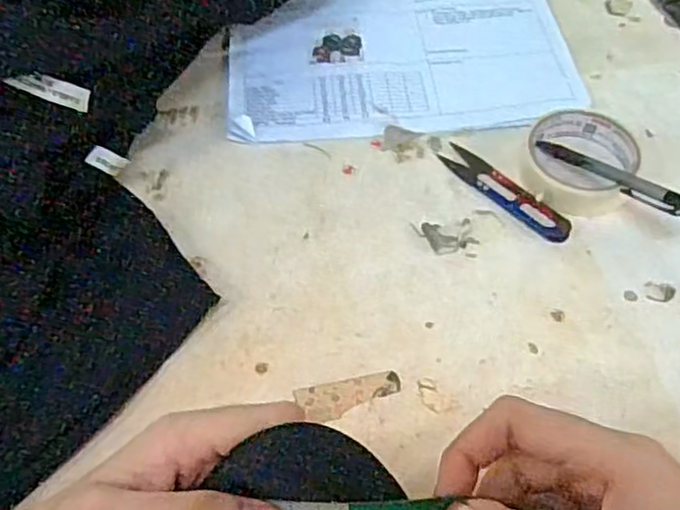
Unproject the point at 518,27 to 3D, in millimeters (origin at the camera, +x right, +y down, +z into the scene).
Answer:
(161, -206, 617)

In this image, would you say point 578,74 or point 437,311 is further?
point 578,74

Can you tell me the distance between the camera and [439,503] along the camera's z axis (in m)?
0.223

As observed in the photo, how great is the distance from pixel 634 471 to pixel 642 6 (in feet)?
1.838

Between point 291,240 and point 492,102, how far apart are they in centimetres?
21.1

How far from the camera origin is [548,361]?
430mm

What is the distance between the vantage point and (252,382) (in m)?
0.427

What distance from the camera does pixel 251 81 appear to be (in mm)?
581

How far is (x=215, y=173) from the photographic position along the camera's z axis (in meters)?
0.530

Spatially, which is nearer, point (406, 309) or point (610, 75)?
point (406, 309)

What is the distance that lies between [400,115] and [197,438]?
0.375 meters

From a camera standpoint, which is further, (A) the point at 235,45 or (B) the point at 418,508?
(A) the point at 235,45

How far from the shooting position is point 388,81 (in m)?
0.577

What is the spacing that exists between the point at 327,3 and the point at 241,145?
183mm

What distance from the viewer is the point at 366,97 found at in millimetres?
566

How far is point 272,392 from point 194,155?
21.2 centimetres

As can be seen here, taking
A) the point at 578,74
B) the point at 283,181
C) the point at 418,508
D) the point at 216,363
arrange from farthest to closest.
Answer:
the point at 578,74, the point at 283,181, the point at 216,363, the point at 418,508

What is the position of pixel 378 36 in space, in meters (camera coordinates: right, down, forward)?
(0.034, -0.193, 0.610)

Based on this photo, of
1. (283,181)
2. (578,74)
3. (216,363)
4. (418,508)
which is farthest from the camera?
(578,74)

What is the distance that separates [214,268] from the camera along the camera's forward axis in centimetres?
47.5

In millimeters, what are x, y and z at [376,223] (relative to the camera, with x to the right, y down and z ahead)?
(26, -22, 498)

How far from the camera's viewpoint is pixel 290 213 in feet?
1.660

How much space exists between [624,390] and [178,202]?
0.332 m
